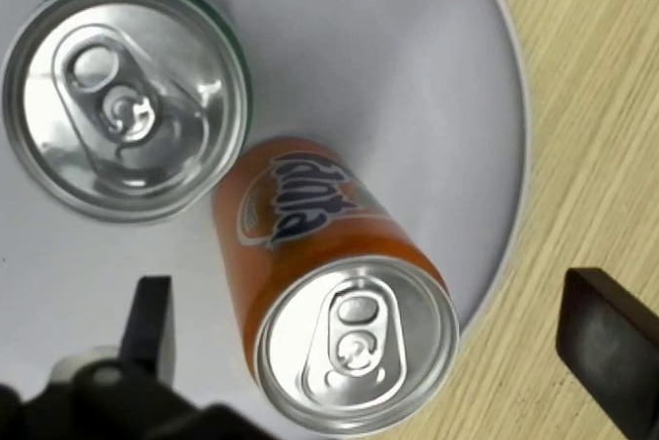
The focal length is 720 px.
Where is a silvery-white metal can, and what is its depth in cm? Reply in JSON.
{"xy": [127, 88], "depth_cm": 15.6}
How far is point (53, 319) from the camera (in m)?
0.292
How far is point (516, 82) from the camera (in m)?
0.261
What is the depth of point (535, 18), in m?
0.263
